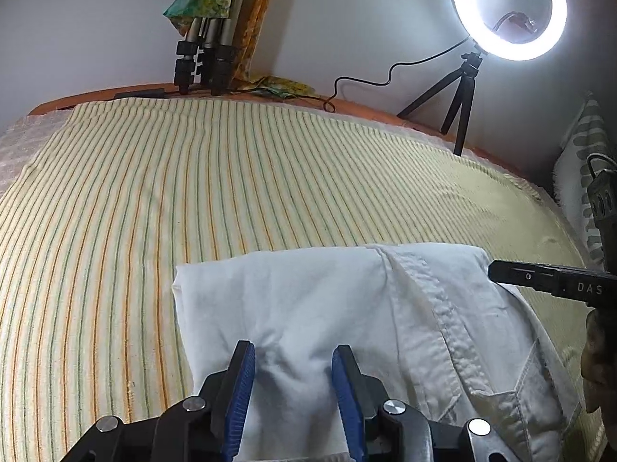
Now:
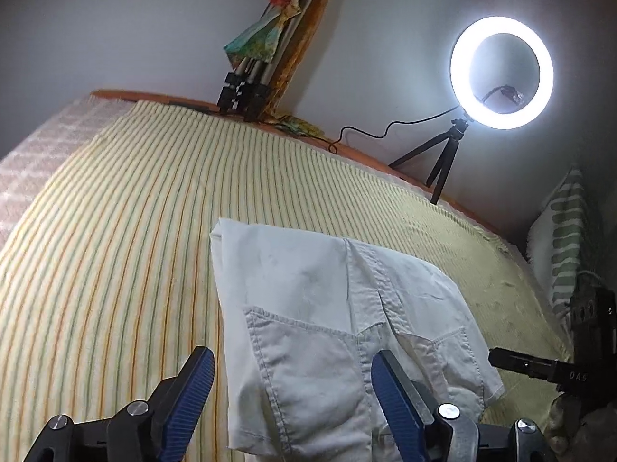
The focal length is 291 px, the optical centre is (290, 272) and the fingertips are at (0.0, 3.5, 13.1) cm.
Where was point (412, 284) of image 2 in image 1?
[474, 295]
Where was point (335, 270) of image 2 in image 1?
[374, 312]
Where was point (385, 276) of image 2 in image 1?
[446, 301]
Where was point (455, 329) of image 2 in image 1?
[530, 349]
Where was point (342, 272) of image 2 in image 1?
[384, 313]
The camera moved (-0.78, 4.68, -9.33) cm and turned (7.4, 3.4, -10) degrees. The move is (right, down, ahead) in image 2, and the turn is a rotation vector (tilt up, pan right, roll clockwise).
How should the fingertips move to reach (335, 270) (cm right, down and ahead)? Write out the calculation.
Match in image 1: (374, 312)
Lens distortion: small
Without the rotation = (374, 312) rotated by (-7.4, -3.4, 10) degrees = (346, 363)
Parallax in y = 363 - 270 = 93 px
Pixels from centre = 363 - 272 = 91 px
Depth = (focal length * move down - pixels from centre * move ahead) / parallax = (291 * 4.68 - 91 * (-9.33)) / 93 = (1361.88 - (-849.03)) / 93 = 2210.91 / 93 = 23.8 cm
Right of the camera = (x - centre x) * depth / focal length = (335 - 290) * 23.8 / 291 = 3.7 cm
Down from the camera = (y - centre y) * depth / focal length = (270 - 272) * 23.8 / 291 = -0.2 cm
From the fingertips = (right, down, depth) - fingertips = (3.7, -0.2, 23.8) - (0.0, 3.5, 13.1) = (3.7, -3.7, 10.7) cm
Between the fingers? no
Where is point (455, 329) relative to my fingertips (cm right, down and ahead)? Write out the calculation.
Match in image 1: (530, 349)
Lens distortion: too large to triangulate
Depth by eye ≈ 24.0 cm
Right of the camera ≈ 15.5 cm
Down from the camera ≈ 5.3 cm
From the fingertips = (right, down, depth) - fingertips = (15.5, 5.3, 24.0) - (0.0, 3.5, 13.1) = (15.5, 1.8, 10.9) cm
Between the fingers? no
